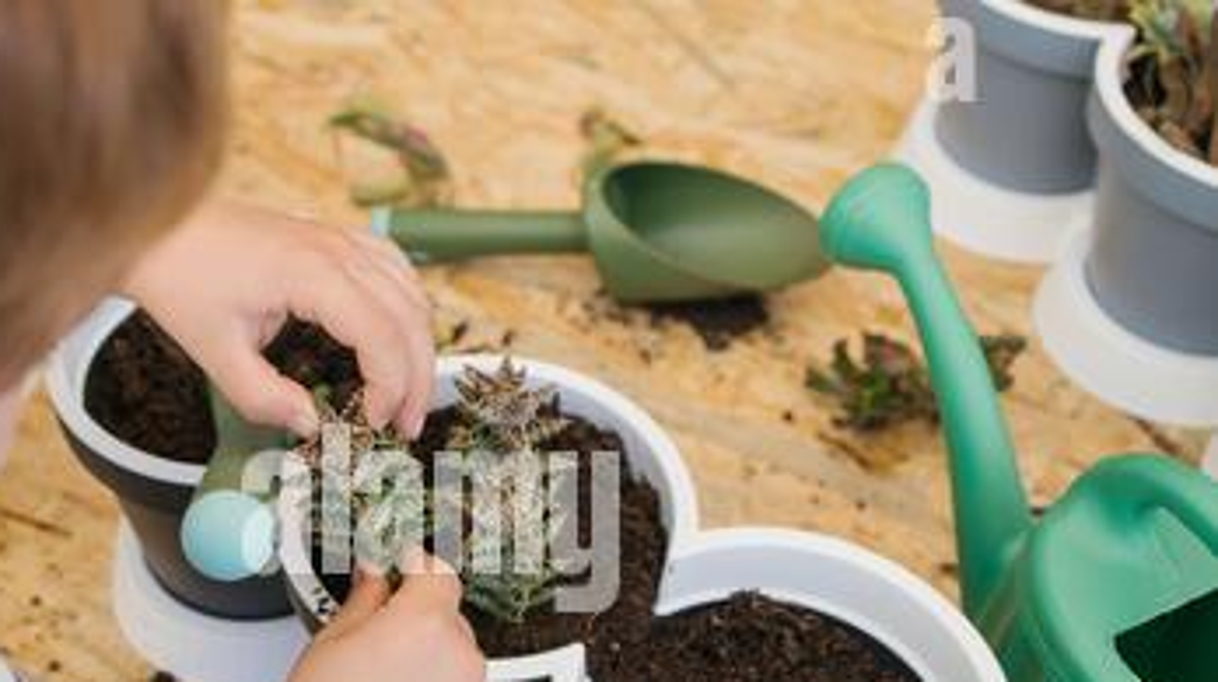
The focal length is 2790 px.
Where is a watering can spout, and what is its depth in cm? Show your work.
Position in the image: (953, 365)
Edge pixels: (873, 169), (1009, 568)
Span in the image = √((1009 - 873)² + (568 - 169)²) = 422 px
Physical span ≈ 15.4 cm
Distance from the camera = focal length · physical span / span in the image = 2790 · 15.4 / 422 = 101.8 cm
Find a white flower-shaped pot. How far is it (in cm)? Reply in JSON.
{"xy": [516, 673], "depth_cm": 92.0}
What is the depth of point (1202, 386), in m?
1.157
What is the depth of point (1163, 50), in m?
1.126
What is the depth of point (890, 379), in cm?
114.4
